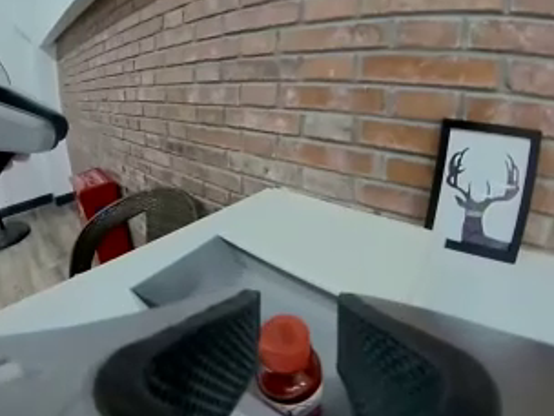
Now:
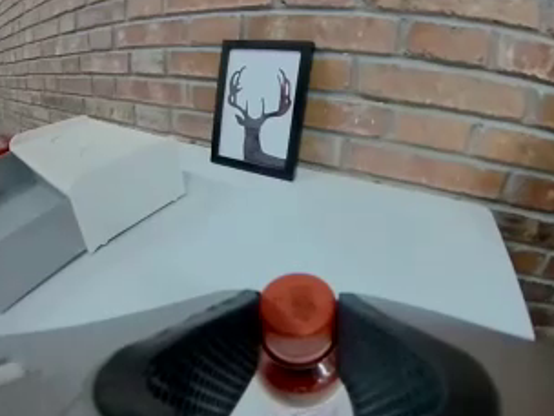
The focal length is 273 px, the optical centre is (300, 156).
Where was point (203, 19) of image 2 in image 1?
[411, 92]
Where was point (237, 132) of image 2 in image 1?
[456, 213]
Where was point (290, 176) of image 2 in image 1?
[513, 258]
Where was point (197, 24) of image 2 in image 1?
[403, 96]
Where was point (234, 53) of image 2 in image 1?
[455, 133]
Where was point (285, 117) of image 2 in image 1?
[512, 202]
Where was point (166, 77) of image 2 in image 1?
[354, 145]
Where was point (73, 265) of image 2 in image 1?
hidden
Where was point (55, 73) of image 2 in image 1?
[185, 121]
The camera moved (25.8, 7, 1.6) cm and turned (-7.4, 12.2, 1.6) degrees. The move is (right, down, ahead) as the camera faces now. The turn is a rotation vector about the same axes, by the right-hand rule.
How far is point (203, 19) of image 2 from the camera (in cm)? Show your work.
Match in image 1: (411, 92)
Lens distortion: too large to triangulate
Estimated depth ≈ 43.4 cm
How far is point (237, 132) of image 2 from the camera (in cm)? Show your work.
Match in image 1: (456, 213)
Lens distortion: too large to triangulate
Estimated depth ≈ 43.0 cm
